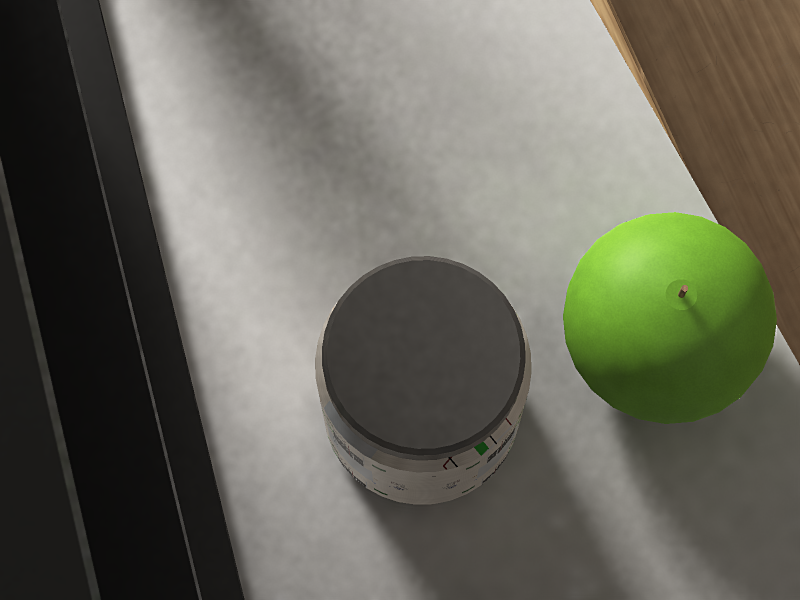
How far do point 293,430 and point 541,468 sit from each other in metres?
0.101

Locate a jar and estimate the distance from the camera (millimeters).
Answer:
(422, 379), 757 millimeters

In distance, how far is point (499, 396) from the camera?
75.5cm

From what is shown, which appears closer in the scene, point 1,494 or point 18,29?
point 1,494

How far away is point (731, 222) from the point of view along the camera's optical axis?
1607 mm

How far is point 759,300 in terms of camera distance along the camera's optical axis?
808mm

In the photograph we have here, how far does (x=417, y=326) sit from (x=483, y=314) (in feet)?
0.078

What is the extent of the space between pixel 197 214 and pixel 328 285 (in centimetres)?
6.2

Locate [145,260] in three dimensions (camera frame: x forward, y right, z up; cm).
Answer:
(86.5, -10.3, 1.6)

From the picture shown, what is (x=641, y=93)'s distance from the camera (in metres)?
0.894

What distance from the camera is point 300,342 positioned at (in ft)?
2.853

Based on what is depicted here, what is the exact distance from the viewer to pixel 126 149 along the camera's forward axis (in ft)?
2.876

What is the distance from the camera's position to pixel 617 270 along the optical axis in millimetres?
805

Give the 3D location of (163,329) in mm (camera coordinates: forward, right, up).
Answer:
(859, -95, -12)

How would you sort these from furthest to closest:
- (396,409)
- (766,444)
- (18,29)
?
(766,444), (396,409), (18,29)

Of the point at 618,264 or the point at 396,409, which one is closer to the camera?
the point at 396,409

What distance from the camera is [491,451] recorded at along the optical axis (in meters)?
0.779

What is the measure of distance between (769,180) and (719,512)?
0.796 m
